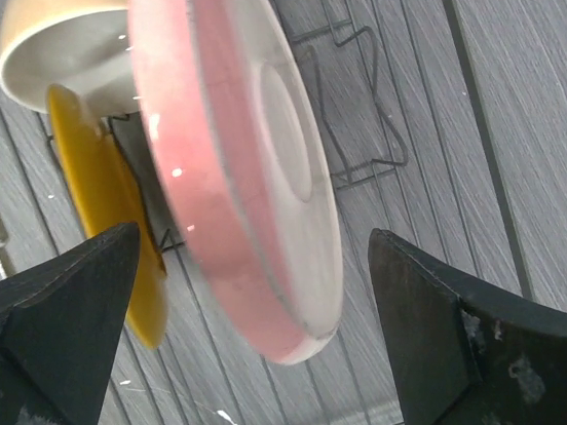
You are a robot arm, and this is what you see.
the small yellow plate at (101,181) from gripper fingertips (centimetres): 8.0
the large pink-and-cream plate at (228,117) lateral position vs fingertips (centimetres): left: 0.7
the large pink-and-cream plate at (228,117) offset from fingertips along pointing direction (centimetres): 2.5
